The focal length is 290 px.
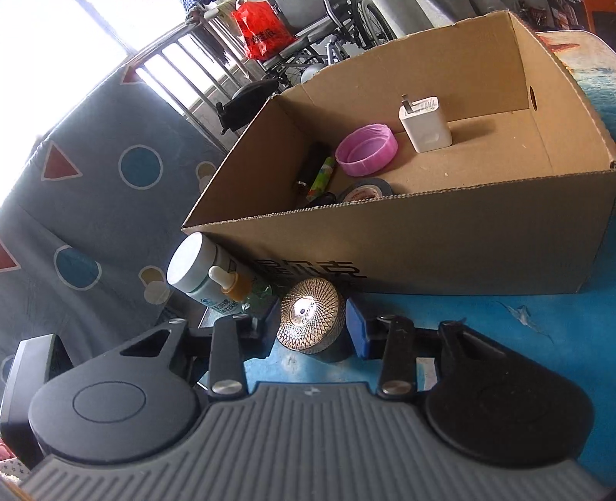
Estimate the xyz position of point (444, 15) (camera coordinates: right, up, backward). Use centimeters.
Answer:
(53.8, 89.8, -82.2)

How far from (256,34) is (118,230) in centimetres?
111.9

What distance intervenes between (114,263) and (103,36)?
1.447 metres

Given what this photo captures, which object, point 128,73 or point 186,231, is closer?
point 186,231

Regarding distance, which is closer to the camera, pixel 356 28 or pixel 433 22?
pixel 433 22

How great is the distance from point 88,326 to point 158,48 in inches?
58.24

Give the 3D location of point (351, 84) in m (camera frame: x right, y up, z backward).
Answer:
(0.047, 0.182, -0.311)

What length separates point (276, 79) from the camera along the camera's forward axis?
112.0 centimetres

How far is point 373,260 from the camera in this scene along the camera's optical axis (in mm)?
186

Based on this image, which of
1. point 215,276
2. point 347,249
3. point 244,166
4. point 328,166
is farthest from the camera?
point 328,166

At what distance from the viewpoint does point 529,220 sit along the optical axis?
0.103m

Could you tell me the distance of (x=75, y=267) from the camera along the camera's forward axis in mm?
882

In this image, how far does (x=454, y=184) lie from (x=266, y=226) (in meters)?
0.182

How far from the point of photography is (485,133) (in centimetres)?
25.6

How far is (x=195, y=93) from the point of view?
1.446 metres

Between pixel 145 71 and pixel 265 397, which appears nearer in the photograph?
pixel 265 397

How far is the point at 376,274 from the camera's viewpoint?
0.203m

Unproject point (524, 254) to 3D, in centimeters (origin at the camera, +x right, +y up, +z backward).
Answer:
(11.4, -1.0, -12.5)

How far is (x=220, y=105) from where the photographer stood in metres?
1.013

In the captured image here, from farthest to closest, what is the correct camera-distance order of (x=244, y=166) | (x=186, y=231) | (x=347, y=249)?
(x=244, y=166)
(x=186, y=231)
(x=347, y=249)

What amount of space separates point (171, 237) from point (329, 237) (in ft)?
4.204

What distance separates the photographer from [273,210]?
1.137ft
